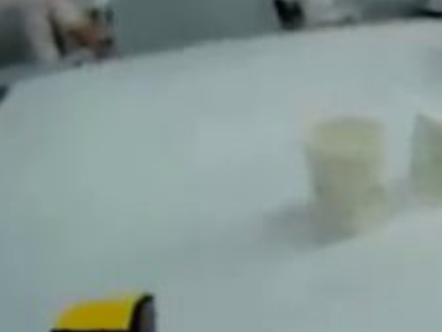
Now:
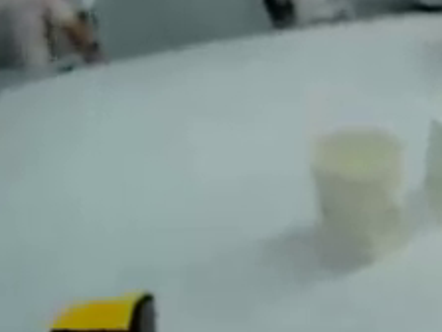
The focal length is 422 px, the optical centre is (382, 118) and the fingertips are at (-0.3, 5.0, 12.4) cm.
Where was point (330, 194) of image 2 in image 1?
[323, 175]
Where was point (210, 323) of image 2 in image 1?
[207, 305]
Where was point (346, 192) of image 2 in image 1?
[336, 174]
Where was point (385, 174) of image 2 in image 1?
[371, 159]
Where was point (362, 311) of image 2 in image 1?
[352, 294]
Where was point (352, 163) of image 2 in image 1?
[342, 147]
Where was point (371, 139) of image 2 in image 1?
[360, 126]
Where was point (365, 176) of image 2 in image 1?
[353, 158]
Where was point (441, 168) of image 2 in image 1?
[424, 157]
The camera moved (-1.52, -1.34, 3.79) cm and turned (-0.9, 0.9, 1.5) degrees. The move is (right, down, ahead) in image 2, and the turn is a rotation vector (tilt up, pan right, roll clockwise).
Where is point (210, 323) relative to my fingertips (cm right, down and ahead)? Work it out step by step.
Match in image 1: (207, 305)
Lens distortion: too large to triangulate
Depth by eye ≈ 24.1 cm
Right of the camera ≈ -11.6 cm
Down from the camera ≈ 13.7 cm
Offset = (right, down, depth) - fingertips = (-11.6, 13.7, 24.1) - (-0.3, 5.0, 12.4) = (-11.3, 8.7, 11.7) cm
Between the fingers? no
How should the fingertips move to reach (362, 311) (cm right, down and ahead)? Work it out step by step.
Match in image 1: (352, 294)
Lens distortion: too large to triangulate
Depth by eye ≈ 26.3 cm
Right of the camera ≈ -1.4 cm
Down from the camera ≈ 13.0 cm
Offset = (right, down, depth) - fingertips = (-1.4, 13.0, 26.3) - (-0.3, 5.0, 12.4) = (-1.1, 8.0, 13.9) cm
Between the fingers? no
